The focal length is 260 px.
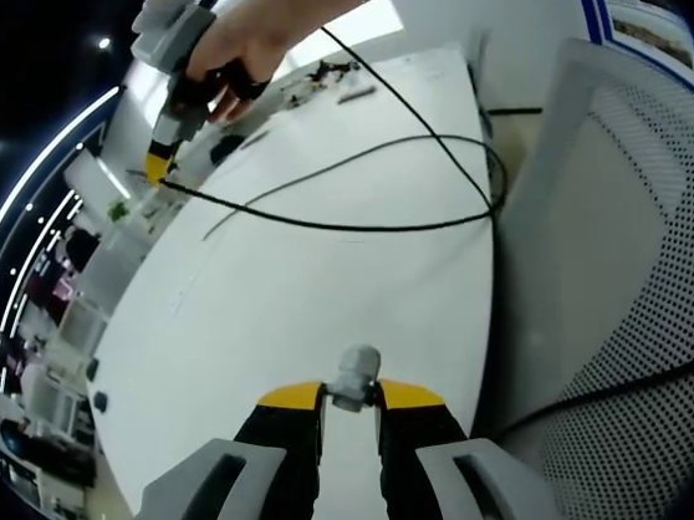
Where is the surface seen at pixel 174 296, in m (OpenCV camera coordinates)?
(-0.411, 0.086, 0.527)

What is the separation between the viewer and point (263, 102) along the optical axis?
6.846 ft

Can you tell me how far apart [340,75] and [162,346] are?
152.7 centimetres

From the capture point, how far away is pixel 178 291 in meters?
0.533

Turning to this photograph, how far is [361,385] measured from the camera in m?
0.109

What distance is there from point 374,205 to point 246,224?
0.314m

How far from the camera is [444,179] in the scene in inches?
14.97

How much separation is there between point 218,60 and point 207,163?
1.649 metres

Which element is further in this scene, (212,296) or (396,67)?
(396,67)

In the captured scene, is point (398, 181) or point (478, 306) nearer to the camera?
point (478, 306)

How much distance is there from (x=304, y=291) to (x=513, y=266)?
26.5 cm

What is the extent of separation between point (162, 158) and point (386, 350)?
29.6 centimetres

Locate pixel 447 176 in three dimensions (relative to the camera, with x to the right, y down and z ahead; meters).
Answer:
(0.159, -0.134, 0.383)

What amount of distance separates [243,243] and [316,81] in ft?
4.375

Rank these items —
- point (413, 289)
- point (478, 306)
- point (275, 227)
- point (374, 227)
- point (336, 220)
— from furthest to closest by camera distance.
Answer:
1. point (275, 227)
2. point (336, 220)
3. point (374, 227)
4. point (413, 289)
5. point (478, 306)

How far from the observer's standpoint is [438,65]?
90.5cm

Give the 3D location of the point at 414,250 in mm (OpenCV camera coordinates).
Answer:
(84, -12, 319)

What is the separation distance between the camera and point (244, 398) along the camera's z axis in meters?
0.281

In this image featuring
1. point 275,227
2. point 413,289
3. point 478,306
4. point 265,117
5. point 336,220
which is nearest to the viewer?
point 478,306

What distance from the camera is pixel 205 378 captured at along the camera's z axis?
327 millimetres

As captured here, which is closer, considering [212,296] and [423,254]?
[423,254]

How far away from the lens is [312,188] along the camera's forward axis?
0.536 metres

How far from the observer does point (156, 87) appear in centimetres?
219.4
